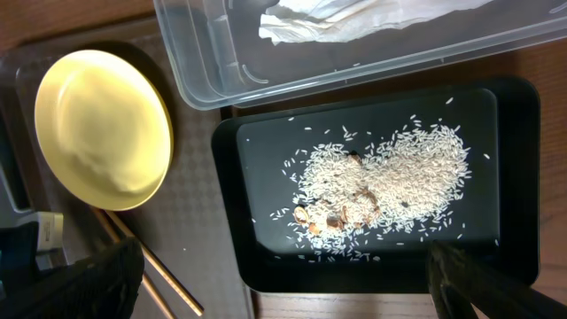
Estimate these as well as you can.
i need the depth for the spot at (x=428, y=199)
Answer in cm.
Answer: 28.0 centimeters
what is distance of the spot at (x=324, y=74) to the camera
Answer in cm.
Answer: 27.3 centimeters
Calculate the distance from the spot at (x=130, y=170) to the spot at (x=428, y=199). Answer in cm.
Answer: 33.7 centimeters
camera to the spot at (x=376, y=236) distance pls
Answer in cm.
Answer: 30.1 centimeters
Which of the spot at (x=176, y=249) and the spot at (x=314, y=221) is the camera farther from?
Answer: The spot at (x=176, y=249)
